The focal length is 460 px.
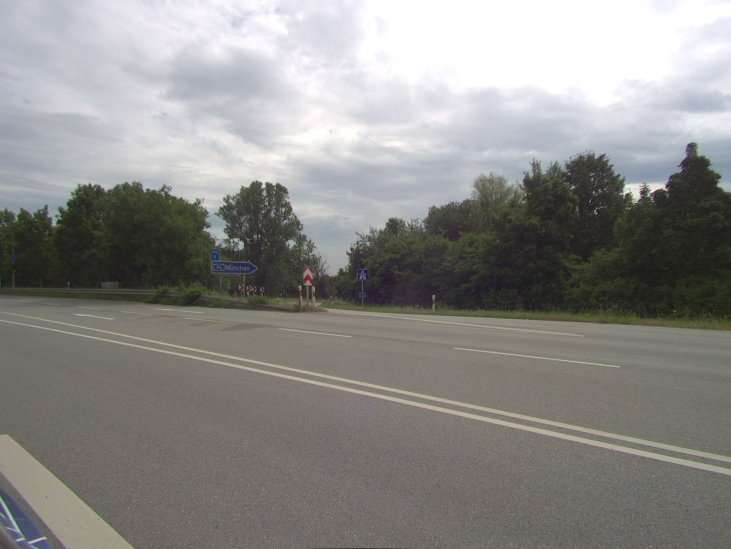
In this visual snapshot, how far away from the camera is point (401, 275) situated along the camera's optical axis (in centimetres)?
3484

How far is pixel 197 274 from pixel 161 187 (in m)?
6.84

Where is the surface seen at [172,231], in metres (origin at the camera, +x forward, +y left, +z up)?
(29.76, 12.65, 2.75)

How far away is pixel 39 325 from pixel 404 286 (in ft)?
79.6

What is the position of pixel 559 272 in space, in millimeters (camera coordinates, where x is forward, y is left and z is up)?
(27568, -11683, 86)

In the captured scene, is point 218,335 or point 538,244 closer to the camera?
point 218,335

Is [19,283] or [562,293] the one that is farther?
[19,283]

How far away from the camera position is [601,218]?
3280 centimetres

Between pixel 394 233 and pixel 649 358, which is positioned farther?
pixel 394 233

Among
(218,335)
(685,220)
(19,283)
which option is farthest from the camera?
(19,283)

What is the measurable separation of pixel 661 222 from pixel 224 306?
2232 cm

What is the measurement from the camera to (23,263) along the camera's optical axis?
159ft

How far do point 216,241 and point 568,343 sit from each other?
2684cm

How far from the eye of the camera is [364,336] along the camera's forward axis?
1141cm

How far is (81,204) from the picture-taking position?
4050 cm

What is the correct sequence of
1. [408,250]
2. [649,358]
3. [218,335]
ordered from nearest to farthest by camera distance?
[649,358]
[218,335]
[408,250]

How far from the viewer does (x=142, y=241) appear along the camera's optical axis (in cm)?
3091

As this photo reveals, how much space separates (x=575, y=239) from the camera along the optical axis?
36093 millimetres

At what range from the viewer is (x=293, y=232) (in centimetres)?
6936

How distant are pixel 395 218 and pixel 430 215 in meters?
7.89

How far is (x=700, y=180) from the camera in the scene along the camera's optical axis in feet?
73.6

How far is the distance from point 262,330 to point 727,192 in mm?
22389

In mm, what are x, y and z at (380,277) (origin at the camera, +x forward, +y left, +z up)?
(38529, -1291, -224)
